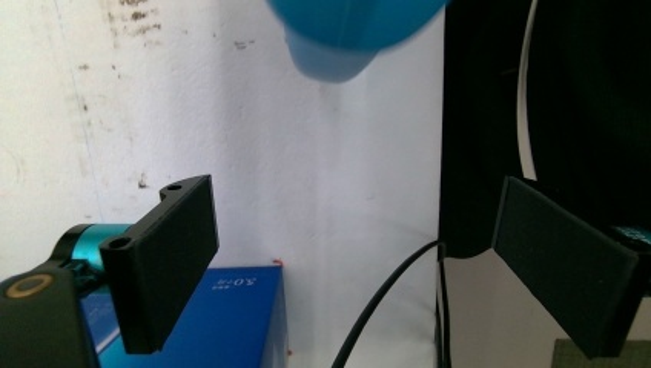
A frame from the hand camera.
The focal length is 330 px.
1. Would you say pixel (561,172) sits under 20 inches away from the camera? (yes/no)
yes
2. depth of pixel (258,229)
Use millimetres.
295
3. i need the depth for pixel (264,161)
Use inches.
11.1
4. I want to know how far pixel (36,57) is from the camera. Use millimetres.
261
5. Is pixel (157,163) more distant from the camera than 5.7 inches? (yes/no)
yes
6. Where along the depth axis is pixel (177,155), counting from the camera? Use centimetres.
28.0
